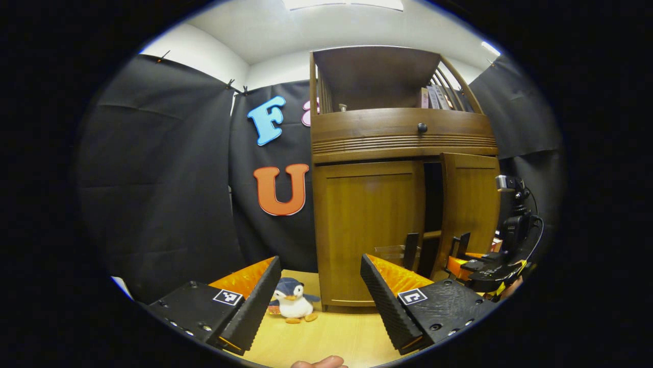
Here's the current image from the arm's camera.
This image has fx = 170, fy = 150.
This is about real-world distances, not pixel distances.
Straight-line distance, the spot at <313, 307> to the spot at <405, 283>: 55.8 centimeters.
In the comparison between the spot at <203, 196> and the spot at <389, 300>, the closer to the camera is the spot at <389, 300>.
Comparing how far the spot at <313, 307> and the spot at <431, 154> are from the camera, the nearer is the spot at <431, 154>.
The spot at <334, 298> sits 41.6 centimeters from the camera.
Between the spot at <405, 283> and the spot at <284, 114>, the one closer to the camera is the spot at <405, 283>.
